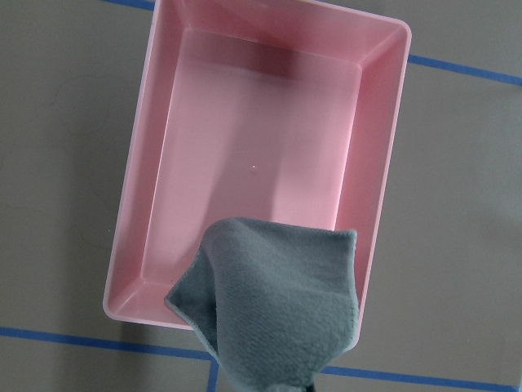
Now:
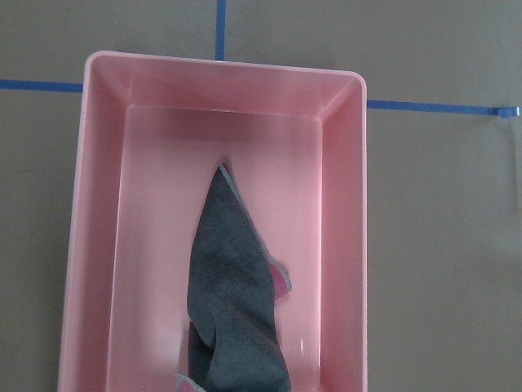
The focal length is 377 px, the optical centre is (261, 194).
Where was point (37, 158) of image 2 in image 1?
[99, 65]
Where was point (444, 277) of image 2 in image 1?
[447, 229]
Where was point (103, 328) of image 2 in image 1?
[143, 222]
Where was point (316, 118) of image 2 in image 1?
[357, 64]
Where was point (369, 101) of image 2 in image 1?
[410, 56]
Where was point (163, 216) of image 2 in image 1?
[204, 134]
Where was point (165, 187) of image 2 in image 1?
[209, 109]
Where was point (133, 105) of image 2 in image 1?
[190, 28]
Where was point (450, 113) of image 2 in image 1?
[485, 79]
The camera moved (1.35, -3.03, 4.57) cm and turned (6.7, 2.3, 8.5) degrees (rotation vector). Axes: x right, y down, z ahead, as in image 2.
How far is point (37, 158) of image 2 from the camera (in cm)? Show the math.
Same point in image 1: (99, 65)
Lens distortion: small
With the camera's turn undone = (99, 65) rotated by (-6.7, -2.3, -8.5) degrees = (72, 136)
Shift in x = 72 - 37 = 35 px
Pixels from centre = 72 - 261 = -189 px
Depth = (focal length * move right - pixels from centre * move ahead) / shift = (377 * 1.35 - (-189) * 4.57) / 35 = (508.95 - (-863.73)) / 35 = 1372.68 / 35 = 39.2 cm
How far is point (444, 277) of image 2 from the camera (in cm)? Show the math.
Same point in image 1: (447, 229)
Lens distortion: small
With the camera's turn undone = (447, 229) rotated by (-6.7, -2.3, -8.5) degrees = (437, 246)
Shift in y = 246 - 277 = -31 px
Pixels from centre = 246 - 194 = 52 px
Depth = (focal length * move down - pixels from centre * move ahead) / shift = (377 * (-3.03) - 52 * 4.57) / (-31) = (-1142.31 - 237.64) / (-31) = -1379.95 / (-31) = 44.5 cm
